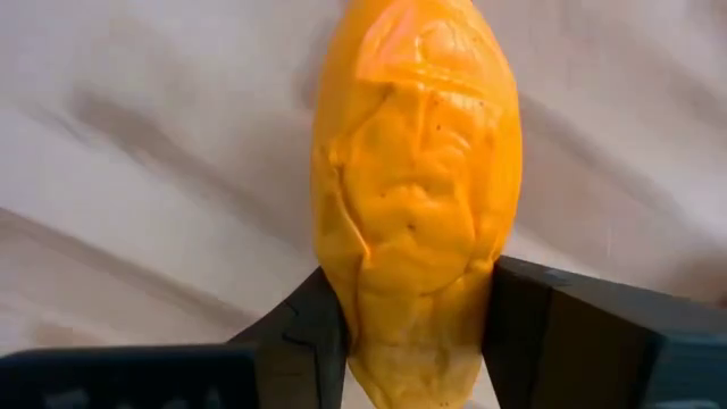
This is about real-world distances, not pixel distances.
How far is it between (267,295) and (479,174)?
113 mm

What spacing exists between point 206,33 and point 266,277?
9.3cm

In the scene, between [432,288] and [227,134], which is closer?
[432,288]

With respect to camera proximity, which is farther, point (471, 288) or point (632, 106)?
point (632, 106)

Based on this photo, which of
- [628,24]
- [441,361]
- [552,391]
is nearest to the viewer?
[552,391]

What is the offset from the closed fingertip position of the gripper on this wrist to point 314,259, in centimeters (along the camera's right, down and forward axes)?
(-3.4, 0.4, 4.3)

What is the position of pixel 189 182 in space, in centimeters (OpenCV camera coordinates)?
(-6.8, -0.9, 13.7)

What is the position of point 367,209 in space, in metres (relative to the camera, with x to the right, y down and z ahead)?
(-0.001, 0.001, 0.075)

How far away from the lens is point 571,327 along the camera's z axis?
0.061m

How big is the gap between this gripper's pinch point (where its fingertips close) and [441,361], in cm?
3.0

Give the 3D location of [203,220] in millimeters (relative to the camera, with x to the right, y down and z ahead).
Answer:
(-65, 6, 142)

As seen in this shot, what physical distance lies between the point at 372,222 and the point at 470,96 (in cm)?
3.2

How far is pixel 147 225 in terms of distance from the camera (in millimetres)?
141

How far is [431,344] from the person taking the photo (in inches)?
3.32

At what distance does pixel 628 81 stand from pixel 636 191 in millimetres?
46

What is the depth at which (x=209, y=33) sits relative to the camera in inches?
4.73

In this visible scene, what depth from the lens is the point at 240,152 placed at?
134 millimetres

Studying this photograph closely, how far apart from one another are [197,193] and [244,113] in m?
0.036

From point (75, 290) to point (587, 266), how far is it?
0.217 meters

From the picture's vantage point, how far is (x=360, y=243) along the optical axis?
7.6cm

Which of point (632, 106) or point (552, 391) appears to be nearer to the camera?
point (552, 391)

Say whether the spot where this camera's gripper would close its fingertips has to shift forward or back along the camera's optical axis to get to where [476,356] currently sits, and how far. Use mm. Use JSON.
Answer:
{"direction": "back", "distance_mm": 18}

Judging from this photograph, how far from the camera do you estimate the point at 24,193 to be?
13.4 cm

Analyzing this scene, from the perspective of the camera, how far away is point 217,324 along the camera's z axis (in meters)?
0.159

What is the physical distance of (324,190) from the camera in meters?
0.078

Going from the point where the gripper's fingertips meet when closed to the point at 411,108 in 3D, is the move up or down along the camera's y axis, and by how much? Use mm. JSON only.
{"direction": "up", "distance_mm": 37}

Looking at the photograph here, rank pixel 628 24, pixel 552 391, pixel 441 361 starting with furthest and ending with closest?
pixel 628 24 → pixel 441 361 → pixel 552 391
